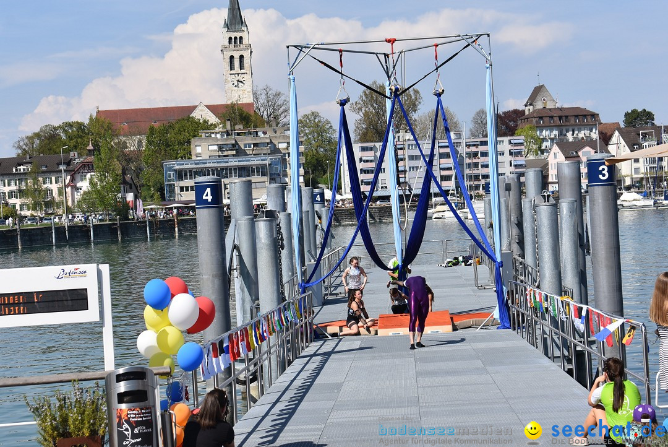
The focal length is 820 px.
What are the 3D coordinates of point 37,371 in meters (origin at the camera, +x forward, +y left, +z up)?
(24.48, 8.82, -4.39)

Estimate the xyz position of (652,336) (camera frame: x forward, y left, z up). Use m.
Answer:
(22.19, -8.60, -3.04)

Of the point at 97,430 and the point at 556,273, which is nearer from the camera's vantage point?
the point at 97,430

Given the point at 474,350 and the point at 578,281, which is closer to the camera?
the point at 474,350

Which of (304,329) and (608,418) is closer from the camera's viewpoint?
(608,418)

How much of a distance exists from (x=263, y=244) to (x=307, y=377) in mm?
3621

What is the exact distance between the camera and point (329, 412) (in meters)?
10.5

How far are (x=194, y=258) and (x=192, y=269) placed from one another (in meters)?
10.8

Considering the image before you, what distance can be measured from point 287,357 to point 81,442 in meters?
7.93

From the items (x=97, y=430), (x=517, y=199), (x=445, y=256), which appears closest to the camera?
(x=97, y=430)

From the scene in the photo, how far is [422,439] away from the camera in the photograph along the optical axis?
9016mm

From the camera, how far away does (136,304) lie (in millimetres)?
38219

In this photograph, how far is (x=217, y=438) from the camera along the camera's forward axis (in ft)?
25.8

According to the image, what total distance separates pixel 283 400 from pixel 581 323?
14.2 feet

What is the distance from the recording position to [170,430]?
7480 millimetres

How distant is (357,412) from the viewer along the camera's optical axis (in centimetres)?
1046

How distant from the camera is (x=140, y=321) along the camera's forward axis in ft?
105

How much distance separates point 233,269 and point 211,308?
5.63 m

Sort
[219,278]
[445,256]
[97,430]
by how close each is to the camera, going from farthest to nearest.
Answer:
[445,256], [219,278], [97,430]

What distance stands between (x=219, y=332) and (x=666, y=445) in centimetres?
841

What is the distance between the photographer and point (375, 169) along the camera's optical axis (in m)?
18.1

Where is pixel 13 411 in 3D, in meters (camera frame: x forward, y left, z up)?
(19.25, 7.50, -4.39)

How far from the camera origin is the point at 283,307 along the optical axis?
46.8ft
